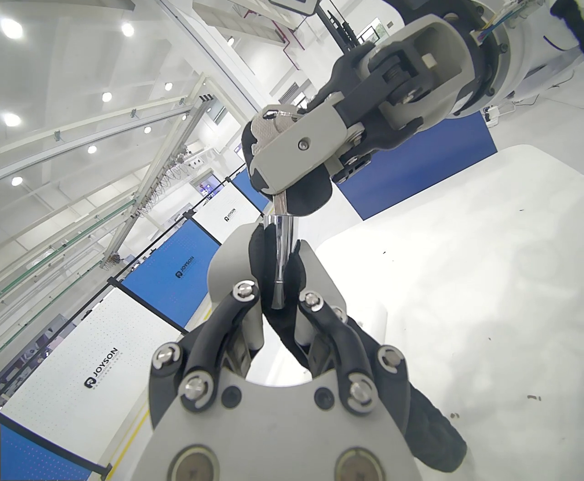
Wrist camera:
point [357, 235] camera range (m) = 0.7
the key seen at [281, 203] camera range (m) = 0.1
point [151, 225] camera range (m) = 6.1
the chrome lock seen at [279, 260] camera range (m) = 0.1
